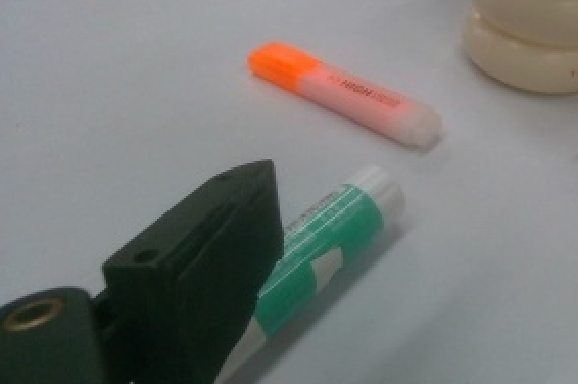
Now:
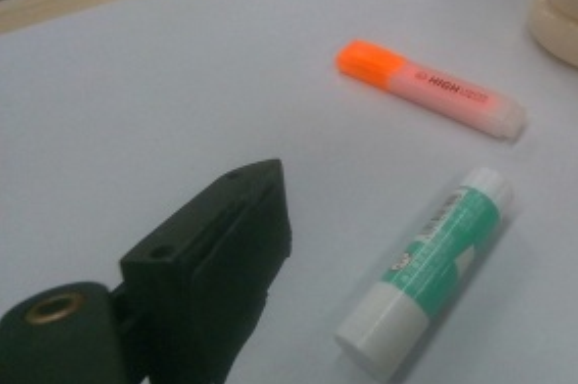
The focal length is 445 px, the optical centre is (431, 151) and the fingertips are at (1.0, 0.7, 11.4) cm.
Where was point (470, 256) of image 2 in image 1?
[337, 260]
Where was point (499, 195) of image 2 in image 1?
[384, 195]
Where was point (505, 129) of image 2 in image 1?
[415, 137]
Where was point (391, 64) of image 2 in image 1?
[304, 66]
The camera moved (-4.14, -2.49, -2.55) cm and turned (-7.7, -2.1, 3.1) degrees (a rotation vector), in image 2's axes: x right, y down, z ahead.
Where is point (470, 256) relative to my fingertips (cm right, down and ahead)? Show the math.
In image 1: (337, 260)
Lens distortion: small
With the camera's turn undone = (337, 260) rotated by (7.7, 2.1, -3.1) degrees = (360, 202)
Disparity in x = 360 − 470 = -110 px
Pixels from centre = 360 − 431 = -71 px
Depth = (focal length × move right − pixels from centre × move ahead) / disparity = (445 × (-4.14) − (-71) × (-2.55)) / (-110) = (-1842.3 − 181.05) / (-110) = -2023.35 / (-110) = 18.4 cm
Right of the camera = (x − centre x) × depth / focal length = (470 − 431) × 18.4 / 445 = 1.6 cm
Down from the camera = (y − centre y) × depth / focal length = (256 − 151) × 18.4 / 445 = 4.3 cm
Offset = (right, down, depth) − fingertips = (1.6, 4.3, 18.4) − (1.0, 0.7, 11.4) = (0.6, 3.6, 7.0) cm
Between the fingers? no
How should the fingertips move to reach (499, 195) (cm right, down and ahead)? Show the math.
In image 1: (384, 195)
Lens distortion: small
With the camera's turn undone = (384, 195) rotated by (7.7, 2.1, -3.1) degrees = (401, 137)
Disparity in x = 401 − 499 = -98 px
Pixels from centre = 401 − 431 = -30 px
Depth = (focal length × move right − pixels from centre × move ahead) / disparity = (445 × (-4.14) − (-30) × (-2.55)) / (-98) = (-1842.3 − 76.5) / (-98) = -1918.8 / (-98) = 19.6 cm
Right of the camera = (x − centre x) × depth / focal length = (499 − 431) × 19.6 / 445 = 3.0 cm
Down from the camera = (y − centre y) × depth / focal length = (195 − 151) × 19.6 / 445 = 1.9 cm
Offset = (right, down, depth) − fingertips = (3.0, 1.9, 19.6) − (1.0, 0.7, 11.4) = (2.0, 1.2, 8.2) cm
Between the fingers? no
